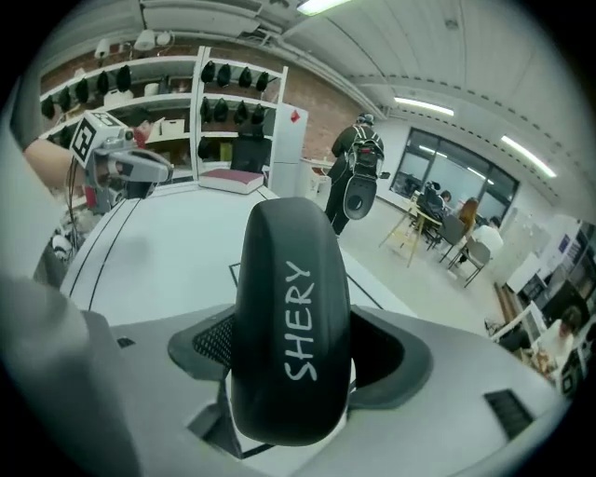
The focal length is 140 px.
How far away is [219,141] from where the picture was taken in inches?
58.64

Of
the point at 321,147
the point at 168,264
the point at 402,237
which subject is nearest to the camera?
the point at 168,264

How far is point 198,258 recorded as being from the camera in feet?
0.694

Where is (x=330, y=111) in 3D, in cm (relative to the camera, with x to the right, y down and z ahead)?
(73.1, -280.6, 251.7)

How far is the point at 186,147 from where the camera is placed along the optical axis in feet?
4.739

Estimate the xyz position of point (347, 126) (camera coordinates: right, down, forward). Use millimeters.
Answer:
(1307, -2860, 3011)

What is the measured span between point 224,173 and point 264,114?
4.862 ft

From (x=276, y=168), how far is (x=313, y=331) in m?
2.235

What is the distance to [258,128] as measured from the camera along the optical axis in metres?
1.236

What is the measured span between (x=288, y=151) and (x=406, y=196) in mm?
4024

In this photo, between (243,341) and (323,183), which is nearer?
(243,341)

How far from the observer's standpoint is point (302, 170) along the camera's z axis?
2.456 meters

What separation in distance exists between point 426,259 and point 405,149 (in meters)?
3.575

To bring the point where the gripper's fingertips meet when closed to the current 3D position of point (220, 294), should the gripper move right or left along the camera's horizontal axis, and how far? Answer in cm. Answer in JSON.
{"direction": "left", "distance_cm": 9.9}

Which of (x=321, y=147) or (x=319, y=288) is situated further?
(x=321, y=147)

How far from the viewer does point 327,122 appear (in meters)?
2.658

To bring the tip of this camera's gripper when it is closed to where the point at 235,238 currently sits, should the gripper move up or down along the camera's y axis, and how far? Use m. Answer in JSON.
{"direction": "up", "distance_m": 0.047}

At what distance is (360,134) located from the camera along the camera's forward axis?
1.164 metres

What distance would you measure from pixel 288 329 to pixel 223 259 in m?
0.197

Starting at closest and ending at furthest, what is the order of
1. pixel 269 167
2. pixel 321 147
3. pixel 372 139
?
pixel 372 139
pixel 269 167
pixel 321 147

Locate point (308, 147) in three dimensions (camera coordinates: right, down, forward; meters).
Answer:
(0.243, -1.942, 2.798)

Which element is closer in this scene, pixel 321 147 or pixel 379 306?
pixel 379 306

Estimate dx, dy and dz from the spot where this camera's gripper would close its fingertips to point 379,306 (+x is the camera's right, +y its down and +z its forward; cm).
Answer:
(14.1, 6.2, 9.1)

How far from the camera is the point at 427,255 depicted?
1.953m

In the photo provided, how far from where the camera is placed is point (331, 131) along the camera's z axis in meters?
2.880

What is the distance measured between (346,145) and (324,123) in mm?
2125

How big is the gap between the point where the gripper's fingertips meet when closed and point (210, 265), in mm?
168
